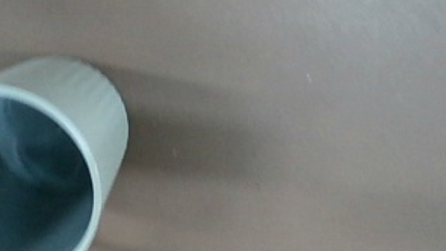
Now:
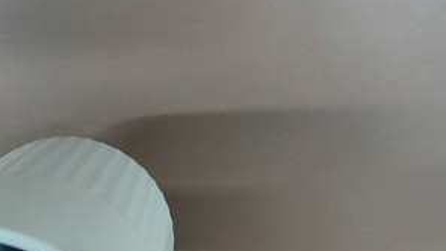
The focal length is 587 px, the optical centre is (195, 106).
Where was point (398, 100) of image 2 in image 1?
[78, 53]
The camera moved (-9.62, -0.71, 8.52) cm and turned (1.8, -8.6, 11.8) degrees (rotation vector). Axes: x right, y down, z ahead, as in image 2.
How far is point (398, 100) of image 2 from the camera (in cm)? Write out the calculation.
Match in image 1: (78, 53)
Lens distortion: small
With the camera's turn undone = (78, 53) rotated by (-1.8, 8.6, -11.8) degrees = (161, 88)
Shift in x = 161 − 398 = -237 px
Pixels from centre = 161 − 195 = -34 px
Depth = (focal length × move right − pixels from centre × move ahead) ÷ shift = (587 × (-9.62) − (-34) × 8.52) ÷ (-237) = (-5646.94 − (-289.68)) ÷ (-237) = -5357.26 ÷ (-237) = 22.6 cm
